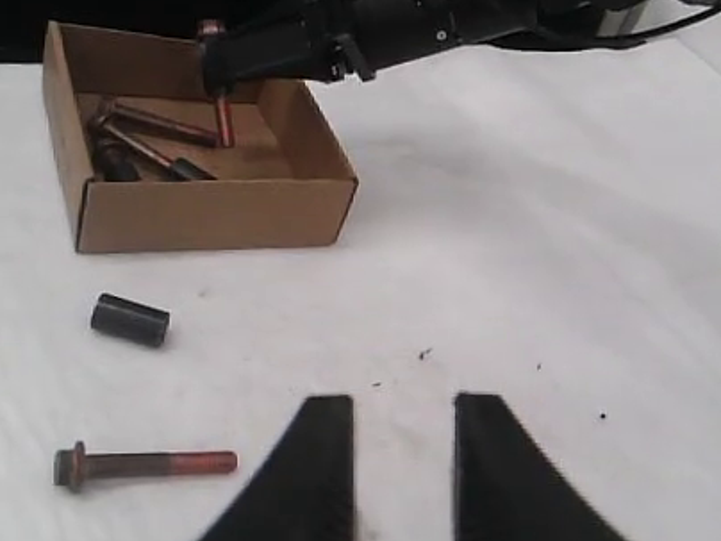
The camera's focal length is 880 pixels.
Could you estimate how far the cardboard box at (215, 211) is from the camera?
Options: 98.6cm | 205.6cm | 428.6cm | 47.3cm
47.3cm
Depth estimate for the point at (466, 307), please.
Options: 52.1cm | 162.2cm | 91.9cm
52.1cm
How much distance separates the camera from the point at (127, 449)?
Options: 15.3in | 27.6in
15.3in
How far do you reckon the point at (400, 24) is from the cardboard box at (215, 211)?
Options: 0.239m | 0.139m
0.139m
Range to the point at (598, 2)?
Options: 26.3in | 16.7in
16.7in
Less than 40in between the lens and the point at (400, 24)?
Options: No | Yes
Yes
